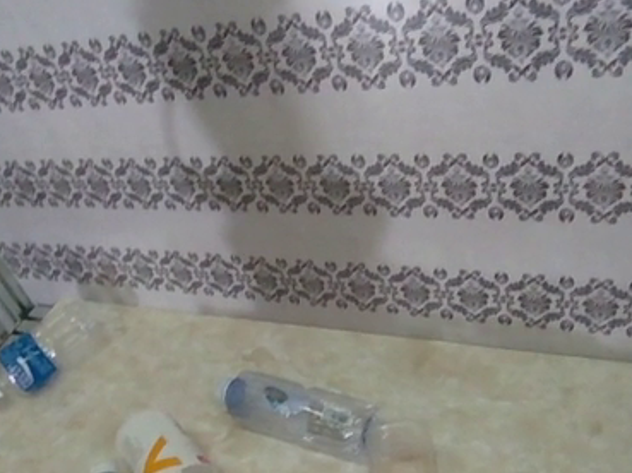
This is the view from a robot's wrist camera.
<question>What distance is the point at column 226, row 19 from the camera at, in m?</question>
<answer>0.578 m</answer>
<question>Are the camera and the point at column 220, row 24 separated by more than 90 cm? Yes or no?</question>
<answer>No</answer>
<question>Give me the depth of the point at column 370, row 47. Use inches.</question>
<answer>21.5 in</answer>
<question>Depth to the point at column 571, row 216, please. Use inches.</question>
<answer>22.8 in</answer>
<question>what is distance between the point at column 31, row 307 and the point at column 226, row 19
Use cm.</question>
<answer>63.6 cm</answer>
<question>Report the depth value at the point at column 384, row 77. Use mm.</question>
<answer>561 mm</answer>
